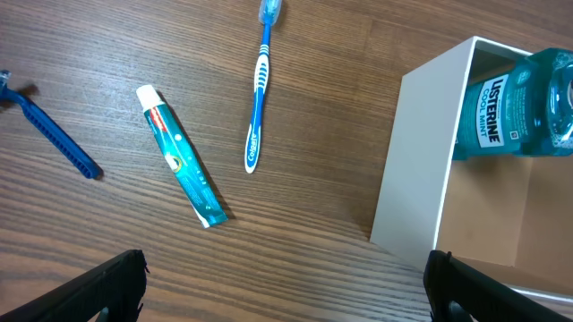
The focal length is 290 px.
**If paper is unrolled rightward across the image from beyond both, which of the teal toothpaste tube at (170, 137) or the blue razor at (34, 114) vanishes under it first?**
the blue razor

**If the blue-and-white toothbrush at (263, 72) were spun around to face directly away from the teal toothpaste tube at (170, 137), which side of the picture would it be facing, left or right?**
right

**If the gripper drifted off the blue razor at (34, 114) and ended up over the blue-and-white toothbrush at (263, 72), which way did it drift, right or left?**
right

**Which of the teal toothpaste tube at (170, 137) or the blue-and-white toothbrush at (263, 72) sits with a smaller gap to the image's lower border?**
the teal toothpaste tube

